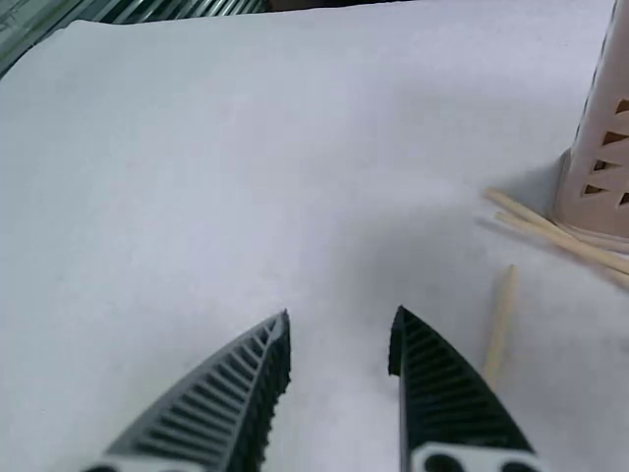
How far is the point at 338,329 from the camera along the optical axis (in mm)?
218

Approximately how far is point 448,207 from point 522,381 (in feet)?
0.331

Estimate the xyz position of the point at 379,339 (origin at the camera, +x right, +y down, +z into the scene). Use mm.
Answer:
(31, 49, 210)

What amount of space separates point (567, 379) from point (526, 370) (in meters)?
0.016

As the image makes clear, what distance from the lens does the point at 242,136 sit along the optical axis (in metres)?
0.330

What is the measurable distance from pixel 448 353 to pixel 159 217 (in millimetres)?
230

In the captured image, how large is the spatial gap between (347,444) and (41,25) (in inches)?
25.11

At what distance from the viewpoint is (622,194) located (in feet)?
0.634

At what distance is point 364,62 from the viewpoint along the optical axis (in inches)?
14.13

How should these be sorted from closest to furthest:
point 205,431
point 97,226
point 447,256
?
1. point 205,431
2. point 447,256
3. point 97,226

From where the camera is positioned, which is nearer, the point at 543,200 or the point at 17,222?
the point at 543,200

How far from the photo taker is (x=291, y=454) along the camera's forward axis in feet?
0.613

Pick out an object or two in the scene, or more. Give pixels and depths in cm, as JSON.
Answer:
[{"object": "single chopstick", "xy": [501, 319], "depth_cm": 20.4}]

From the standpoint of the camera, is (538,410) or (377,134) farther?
(377,134)

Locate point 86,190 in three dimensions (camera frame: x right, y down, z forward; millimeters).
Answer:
(-167, -34, 328)

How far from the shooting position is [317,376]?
20.5 centimetres

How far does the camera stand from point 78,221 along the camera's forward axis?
12.12 inches

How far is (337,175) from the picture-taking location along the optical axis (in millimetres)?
285
